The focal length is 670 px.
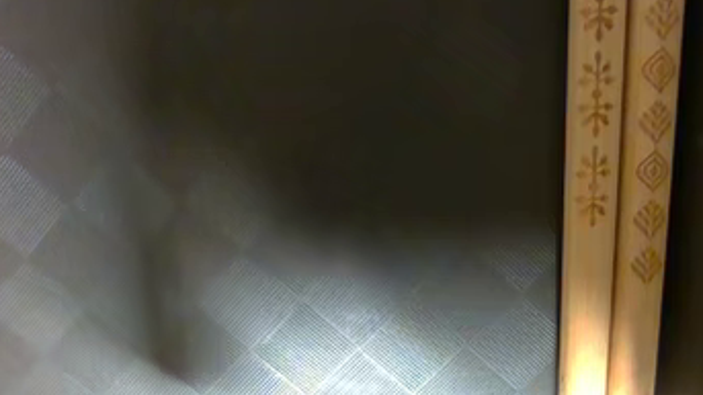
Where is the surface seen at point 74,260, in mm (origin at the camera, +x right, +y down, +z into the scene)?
(-45, 11, 111)

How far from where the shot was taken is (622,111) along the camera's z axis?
9.5cm

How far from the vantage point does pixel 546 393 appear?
0.364 feet

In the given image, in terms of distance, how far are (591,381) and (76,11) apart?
0.099 meters

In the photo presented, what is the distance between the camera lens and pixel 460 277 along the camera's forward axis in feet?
0.353

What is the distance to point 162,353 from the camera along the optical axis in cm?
11.3

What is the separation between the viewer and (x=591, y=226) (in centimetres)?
10.0

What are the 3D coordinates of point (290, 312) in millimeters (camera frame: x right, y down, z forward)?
(-10, 19, 111)

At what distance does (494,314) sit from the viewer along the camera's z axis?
10.8 cm

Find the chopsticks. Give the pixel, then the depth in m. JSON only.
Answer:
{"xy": [624, 191], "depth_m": 0.098}

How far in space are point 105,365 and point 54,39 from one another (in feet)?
0.176

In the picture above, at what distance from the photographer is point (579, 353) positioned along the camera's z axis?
106 mm

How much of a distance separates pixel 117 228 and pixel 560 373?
7.7cm

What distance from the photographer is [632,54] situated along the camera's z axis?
93 millimetres

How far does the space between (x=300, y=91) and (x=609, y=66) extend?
0.045 m
